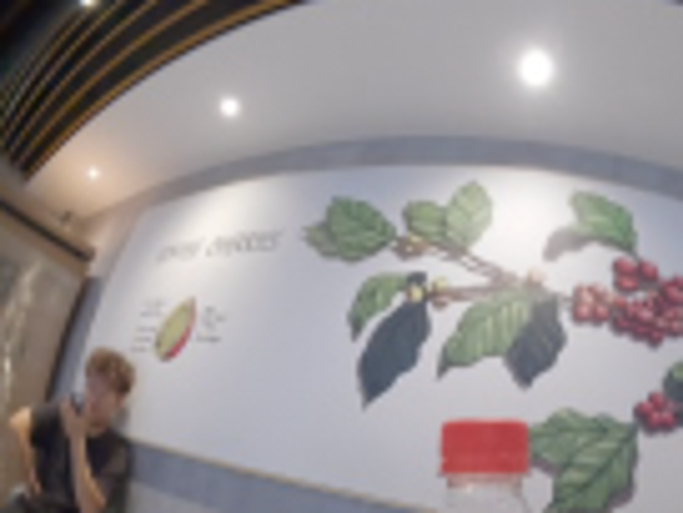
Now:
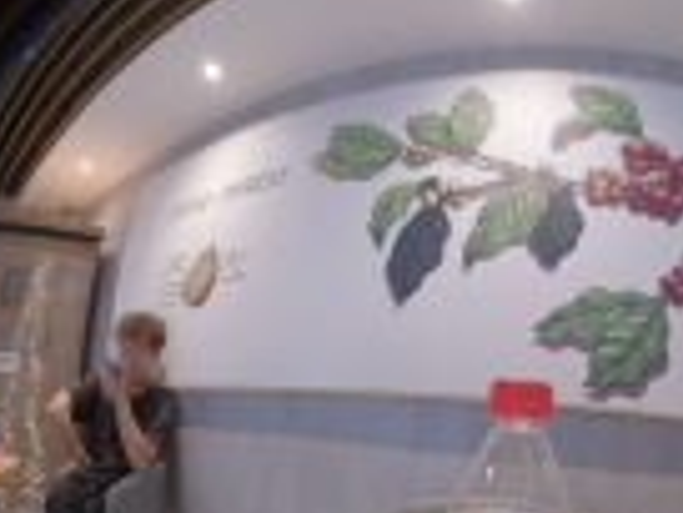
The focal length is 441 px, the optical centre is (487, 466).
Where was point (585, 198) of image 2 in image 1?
[569, 314]
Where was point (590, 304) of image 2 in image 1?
[560, 425]
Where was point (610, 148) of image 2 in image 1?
[601, 263]
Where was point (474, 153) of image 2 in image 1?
[465, 252]
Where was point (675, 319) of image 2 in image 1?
[645, 446]
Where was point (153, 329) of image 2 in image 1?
[121, 371]
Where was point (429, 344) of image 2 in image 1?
[393, 448]
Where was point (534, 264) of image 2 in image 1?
[509, 378]
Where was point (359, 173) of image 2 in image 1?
[348, 254]
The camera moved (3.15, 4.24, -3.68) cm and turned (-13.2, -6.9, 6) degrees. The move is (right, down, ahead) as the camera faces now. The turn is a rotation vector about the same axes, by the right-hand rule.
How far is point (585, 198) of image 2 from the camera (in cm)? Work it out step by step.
Same point in image 1: (569, 314)
Lens distortion: too large to triangulate
Estimated depth ~ 109.9 cm
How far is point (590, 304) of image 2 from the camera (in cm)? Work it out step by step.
Same point in image 1: (560, 425)
Lens distortion: too large to triangulate
Estimated depth ~ 115.0 cm
